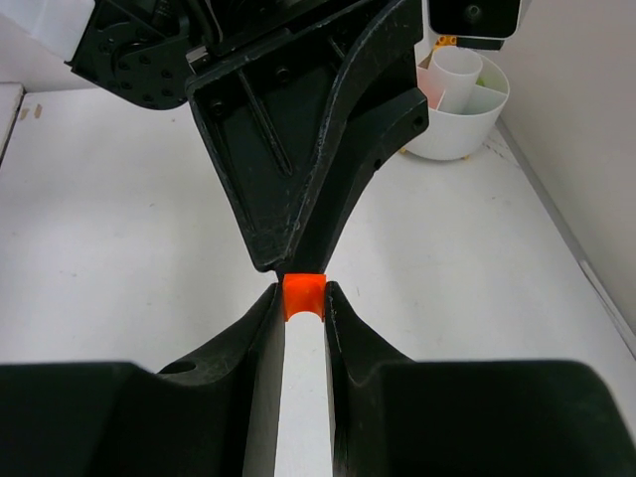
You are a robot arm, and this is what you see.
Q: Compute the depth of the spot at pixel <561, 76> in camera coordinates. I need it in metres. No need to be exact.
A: Depth: 0.50 m.
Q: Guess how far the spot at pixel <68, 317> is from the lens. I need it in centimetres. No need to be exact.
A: Looks like 40 cm.
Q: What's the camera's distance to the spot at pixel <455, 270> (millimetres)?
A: It's about 454 mm away.
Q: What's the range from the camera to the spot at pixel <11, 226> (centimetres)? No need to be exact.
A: 46 cm or so.
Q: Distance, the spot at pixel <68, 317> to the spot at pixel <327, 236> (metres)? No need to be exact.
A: Looks like 0.36 m.
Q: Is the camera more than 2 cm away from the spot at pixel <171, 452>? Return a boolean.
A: True
